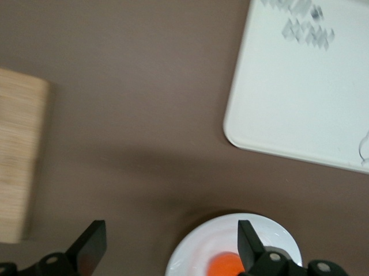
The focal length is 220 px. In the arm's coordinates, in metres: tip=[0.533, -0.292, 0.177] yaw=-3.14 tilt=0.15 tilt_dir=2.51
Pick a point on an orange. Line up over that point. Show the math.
Orange: pixel (224, 266)
Going straight down, the gripper lands at: (165, 160)
Gap right in the picture ≈ 0.088 m
Gap up in the picture ≈ -0.177 m
Picture right, in the arm's axes = (cos(yaw), sin(yaw)) = (cos(-3.14), sin(-3.14)) = (-1.000, -0.002)
Picture up, in the arm's axes = (-sin(yaw), cos(yaw)) = (0.002, -1.000)
Move = gap right × picture right + gap up × picture up = 0.088 × (-1.000, -0.002) + (-0.177) × (0.002, -1.000) = (-0.088, 0.177) m
New position = tip + move = (0.533, -0.292) + (-0.088, 0.177) = (0.445, -0.115) m
Length of the move = √((-0.088)² + 0.177²) = 0.198 m
Already lined up (within 0.02 m)? 0.198 ≥ 0.02, so no
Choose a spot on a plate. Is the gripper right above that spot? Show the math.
Plate: pixel (196, 257)
Going straight down, the gripper lands at: (165, 160)
Gap right in the picture ≈ 0.046 m
Gap up in the picture ≈ -0.164 m
Picture right, in the arm's axes = (cos(yaw), sin(yaw)) = (cos(-3.14), sin(-3.14)) = (-1.000, -0.002)
Picture up, in the arm's axes = (-sin(yaw), cos(yaw)) = (0.002, -1.000)
Move = gap right × picture right + gap up × picture up = 0.046 × (-1.000, -0.002) + (-0.164) × (0.002, -1.000) = (-0.046, 0.164) m
New position = tip + move = (0.533, -0.292) + (-0.046, 0.164) = (0.487, -0.128) m
Length of the move = √((-0.046)² + 0.164²) = 0.170 m
Lined up (within 0.02 m)? 0.170 ≥ 0.02, so no
